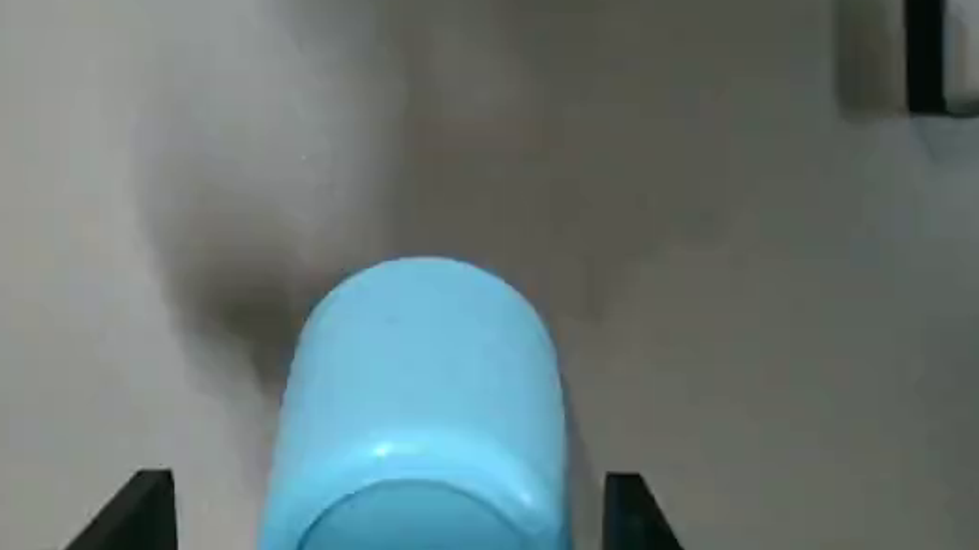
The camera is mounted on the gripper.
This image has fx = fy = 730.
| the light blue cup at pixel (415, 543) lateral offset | right by 0.2 inches |
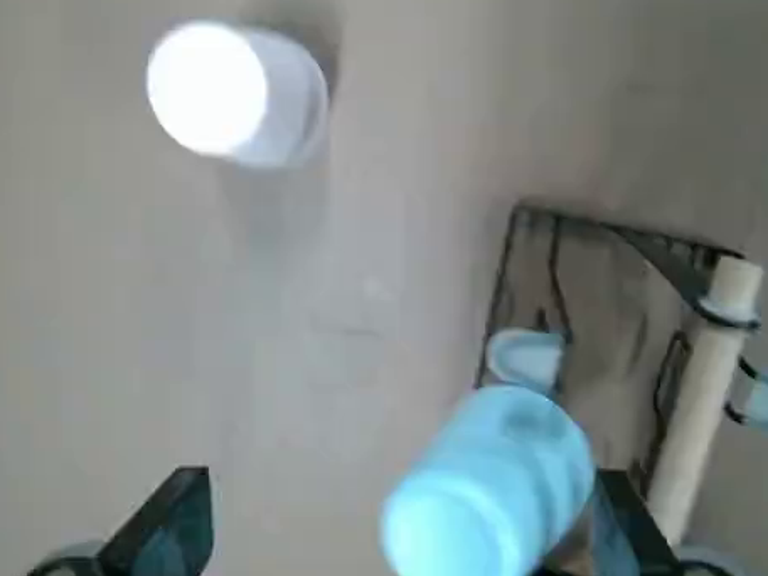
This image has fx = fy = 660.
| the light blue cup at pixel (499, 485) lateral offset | right by 1.0 inches |
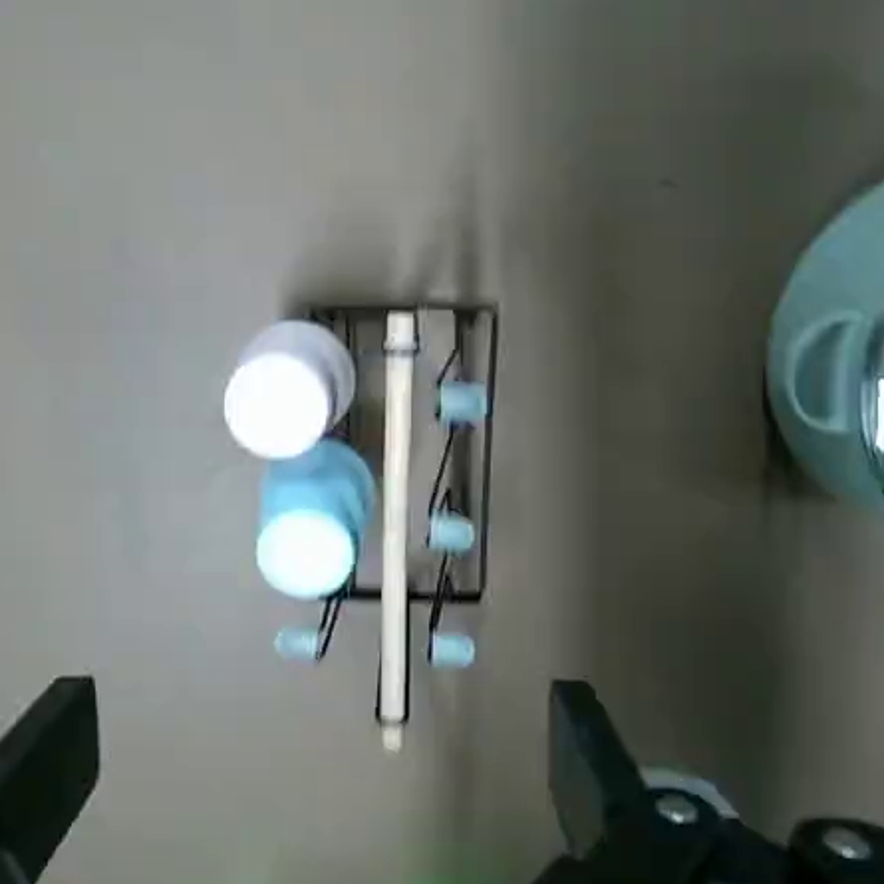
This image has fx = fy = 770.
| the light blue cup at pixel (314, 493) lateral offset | left by 1.1 inches |
